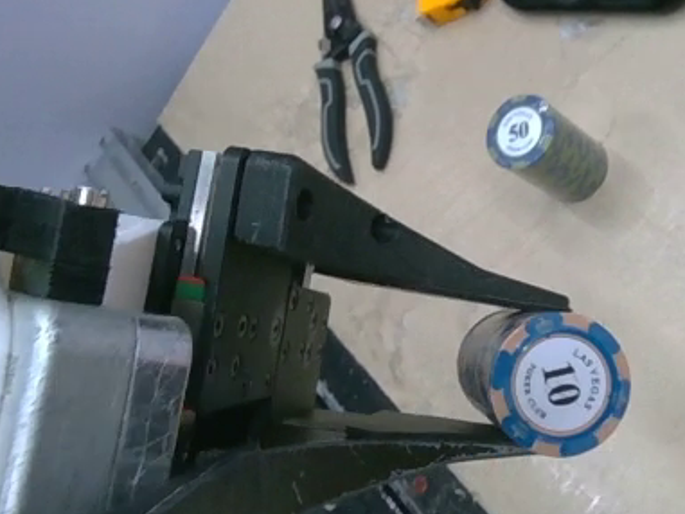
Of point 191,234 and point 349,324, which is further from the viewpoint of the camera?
point 349,324

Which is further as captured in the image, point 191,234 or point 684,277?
point 684,277

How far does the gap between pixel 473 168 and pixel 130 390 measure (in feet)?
1.25

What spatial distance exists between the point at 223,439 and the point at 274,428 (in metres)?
0.01

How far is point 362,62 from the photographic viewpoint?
0.56 meters

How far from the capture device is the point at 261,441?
203 millimetres

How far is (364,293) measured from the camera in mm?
525

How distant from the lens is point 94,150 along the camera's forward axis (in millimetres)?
759

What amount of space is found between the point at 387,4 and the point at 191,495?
19.94 inches

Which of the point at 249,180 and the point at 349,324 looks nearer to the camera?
the point at 249,180

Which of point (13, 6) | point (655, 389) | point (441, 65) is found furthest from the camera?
point (13, 6)

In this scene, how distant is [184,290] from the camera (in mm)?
182

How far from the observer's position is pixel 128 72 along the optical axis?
0.72 m

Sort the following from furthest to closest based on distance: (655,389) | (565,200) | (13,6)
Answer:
1. (13,6)
2. (565,200)
3. (655,389)

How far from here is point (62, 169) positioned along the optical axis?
0.76 metres

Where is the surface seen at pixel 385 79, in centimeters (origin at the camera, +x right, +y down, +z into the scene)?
(3.1, -12.4, 55.4)

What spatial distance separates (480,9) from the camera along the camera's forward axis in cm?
50.8

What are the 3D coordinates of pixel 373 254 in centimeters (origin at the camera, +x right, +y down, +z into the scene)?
(0.9, -0.1, 21.1)

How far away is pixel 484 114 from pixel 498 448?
29.7cm

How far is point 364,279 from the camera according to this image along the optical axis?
218 millimetres

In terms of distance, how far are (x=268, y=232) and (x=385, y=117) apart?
0.37 m

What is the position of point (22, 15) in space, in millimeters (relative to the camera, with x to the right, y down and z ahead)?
(-240, -186, 657)

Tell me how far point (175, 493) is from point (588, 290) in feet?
1.11
